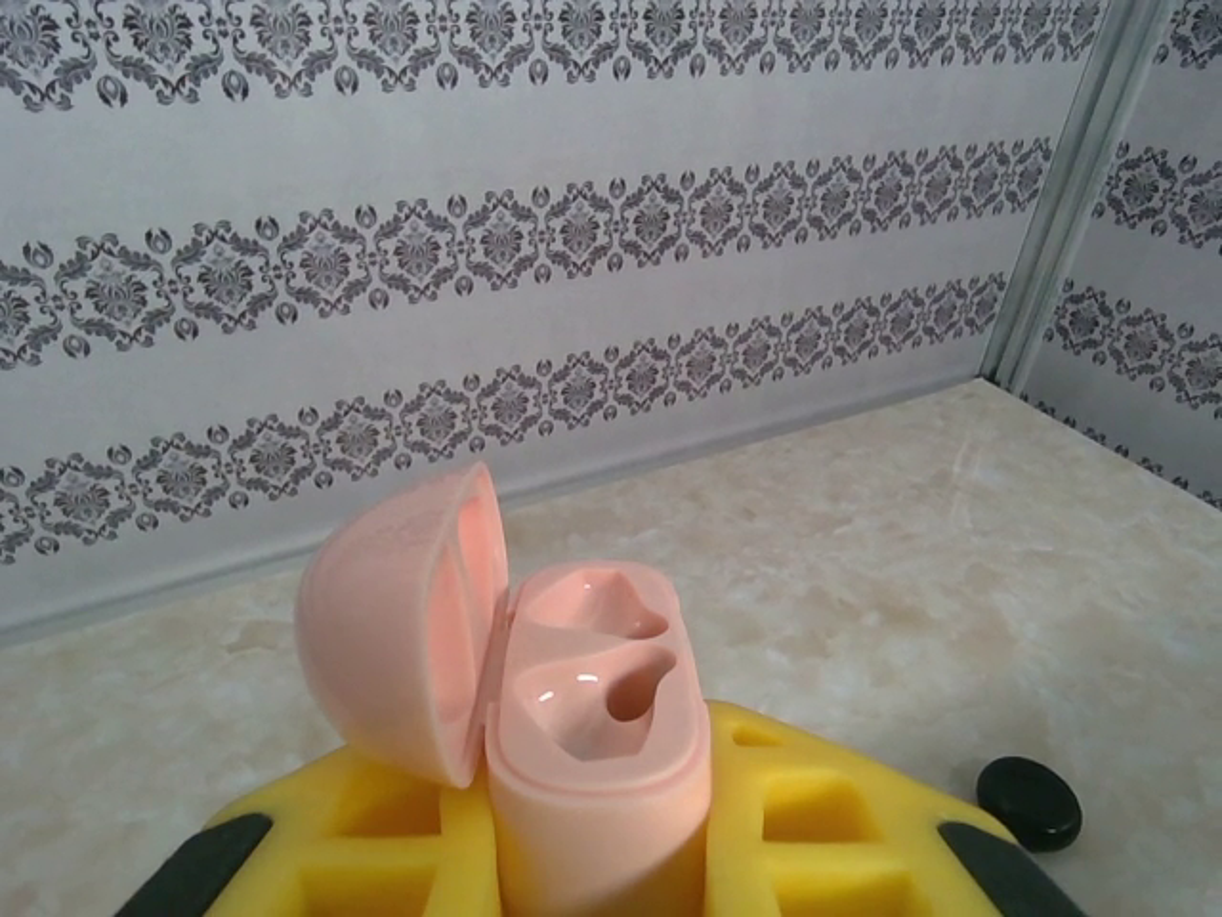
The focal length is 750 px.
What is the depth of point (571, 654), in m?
0.08
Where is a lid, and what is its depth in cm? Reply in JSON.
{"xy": [405, 591], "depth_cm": 6.4}
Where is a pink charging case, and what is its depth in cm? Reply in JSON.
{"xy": [566, 682], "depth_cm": 7.7}
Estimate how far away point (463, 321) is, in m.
0.54
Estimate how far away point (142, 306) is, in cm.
44.7
